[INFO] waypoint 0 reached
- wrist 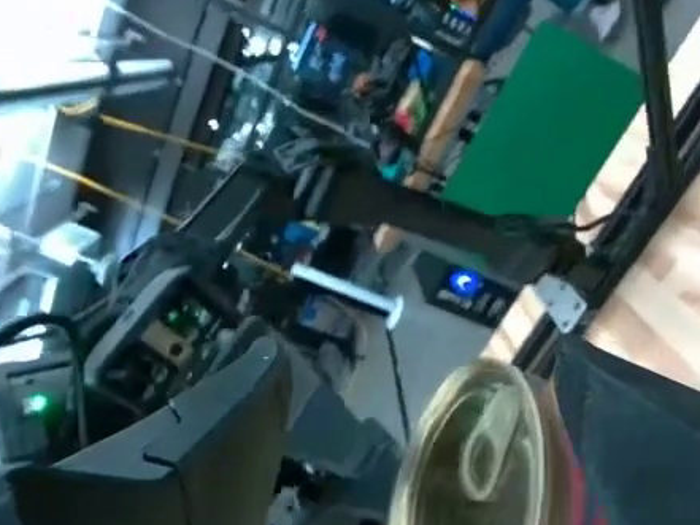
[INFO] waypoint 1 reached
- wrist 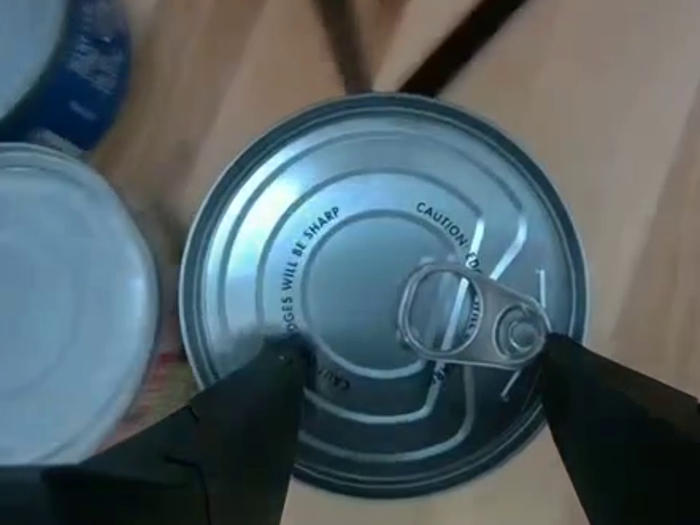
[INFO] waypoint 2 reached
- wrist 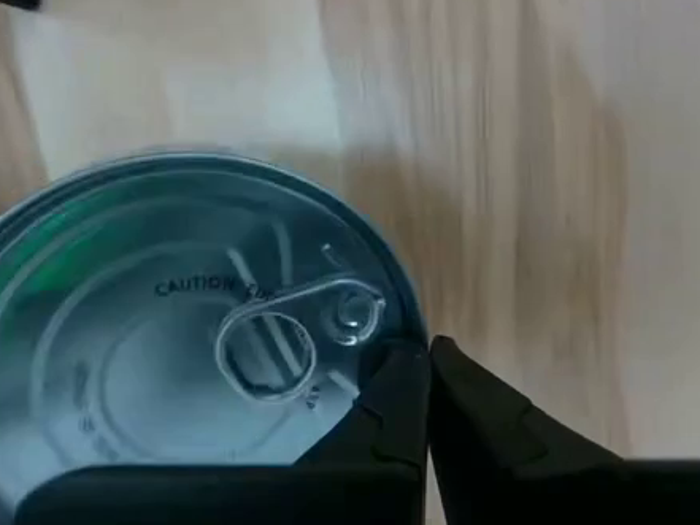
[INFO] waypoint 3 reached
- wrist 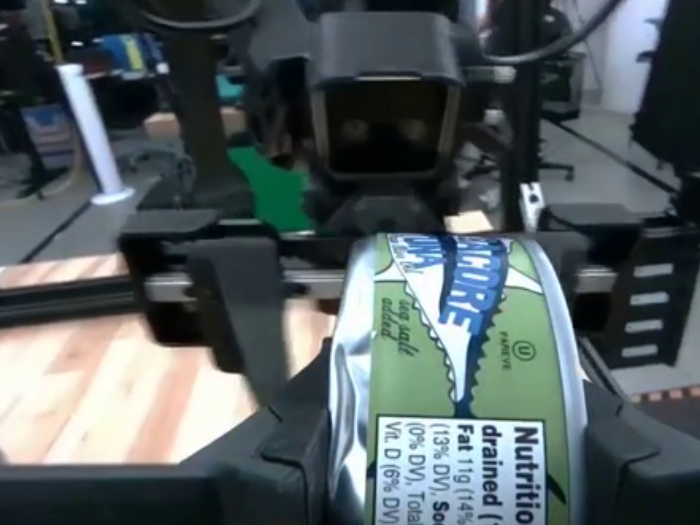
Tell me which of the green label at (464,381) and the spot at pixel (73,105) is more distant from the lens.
the spot at pixel (73,105)
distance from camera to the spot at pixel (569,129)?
412.5 cm
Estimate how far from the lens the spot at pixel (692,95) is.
297.2 cm
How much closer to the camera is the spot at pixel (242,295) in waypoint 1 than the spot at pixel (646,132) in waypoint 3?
335.3 cm
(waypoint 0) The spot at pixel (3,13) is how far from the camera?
296.9 cm
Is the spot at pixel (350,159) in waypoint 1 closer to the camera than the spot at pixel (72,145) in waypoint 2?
yes
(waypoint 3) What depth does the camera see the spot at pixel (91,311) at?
64.6 cm
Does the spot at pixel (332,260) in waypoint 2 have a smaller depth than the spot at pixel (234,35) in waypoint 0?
yes
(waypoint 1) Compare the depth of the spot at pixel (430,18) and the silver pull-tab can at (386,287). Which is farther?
the spot at pixel (430,18)
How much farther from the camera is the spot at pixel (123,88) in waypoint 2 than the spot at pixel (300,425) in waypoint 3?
6.3 cm
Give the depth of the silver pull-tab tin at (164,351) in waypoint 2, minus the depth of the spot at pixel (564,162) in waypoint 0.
-156.4 cm
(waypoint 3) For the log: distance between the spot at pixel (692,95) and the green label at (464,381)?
368.7 cm
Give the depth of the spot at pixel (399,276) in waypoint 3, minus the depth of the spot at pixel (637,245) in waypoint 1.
-2.9 cm
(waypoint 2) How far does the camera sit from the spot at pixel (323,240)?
11.6 cm
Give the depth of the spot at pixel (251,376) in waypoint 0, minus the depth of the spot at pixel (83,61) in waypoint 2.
-4.5 cm
